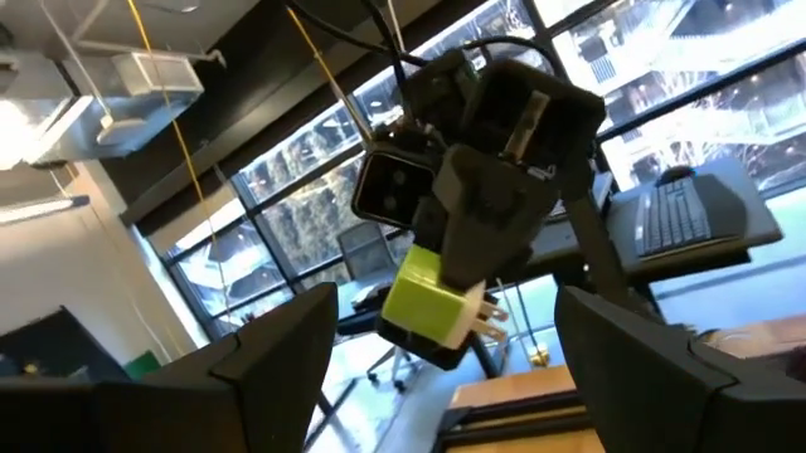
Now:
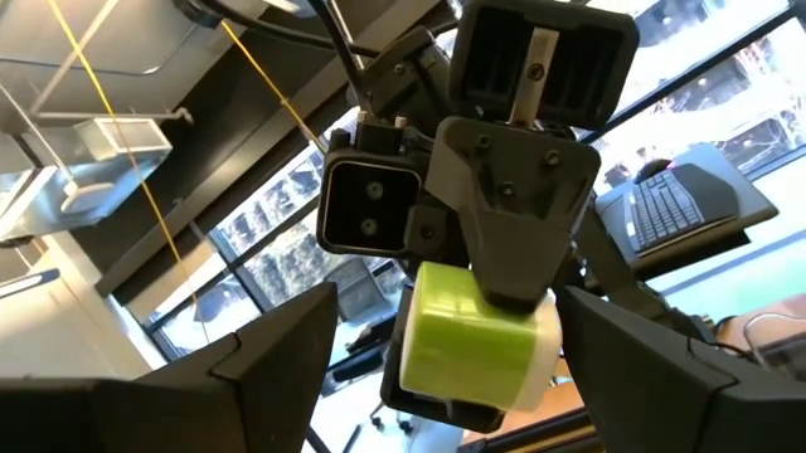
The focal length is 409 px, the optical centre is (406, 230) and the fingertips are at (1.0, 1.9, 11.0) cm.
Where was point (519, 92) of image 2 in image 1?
[514, 134]
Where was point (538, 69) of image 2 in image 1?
[530, 121]
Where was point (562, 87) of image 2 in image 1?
[546, 136]
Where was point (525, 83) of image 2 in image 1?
[519, 129]
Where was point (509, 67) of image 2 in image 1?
[513, 111]
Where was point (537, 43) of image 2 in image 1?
[532, 102]
